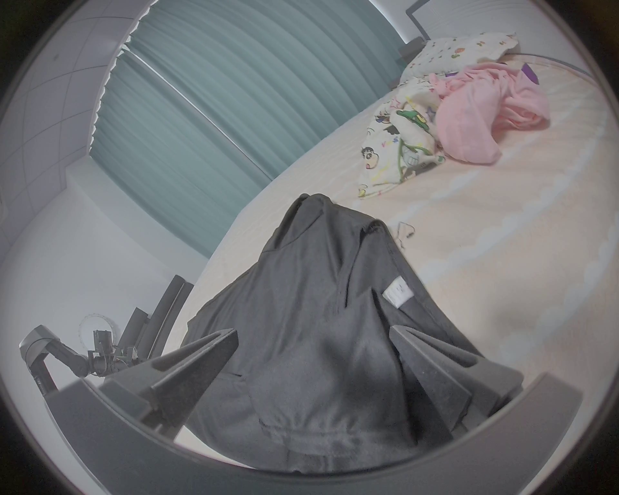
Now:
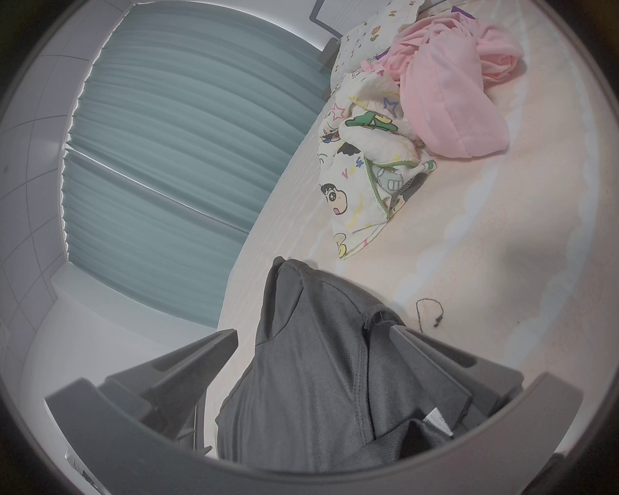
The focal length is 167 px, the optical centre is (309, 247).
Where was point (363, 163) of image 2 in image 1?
[397, 141]
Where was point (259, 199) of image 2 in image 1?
[293, 153]
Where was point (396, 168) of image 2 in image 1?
[416, 150]
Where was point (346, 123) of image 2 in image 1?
[397, 112]
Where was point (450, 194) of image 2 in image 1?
[444, 177]
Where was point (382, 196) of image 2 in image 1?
[401, 165]
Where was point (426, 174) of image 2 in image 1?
[435, 164]
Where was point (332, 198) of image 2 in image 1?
[368, 157]
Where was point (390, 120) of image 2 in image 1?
[425, 121]
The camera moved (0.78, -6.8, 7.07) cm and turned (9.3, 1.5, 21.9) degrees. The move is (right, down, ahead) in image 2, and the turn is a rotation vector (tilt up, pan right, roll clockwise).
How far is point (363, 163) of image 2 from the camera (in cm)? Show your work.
Match in image 1: (397, 141)
Lens distortion: too large to triangulate
Estimated depth ≈ 14.7 cm
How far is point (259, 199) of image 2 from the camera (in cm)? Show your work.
Match in image 1: (293, 153)
Lens distortion: too large to triangulate
Estimated depth ≈ 145.4 cm
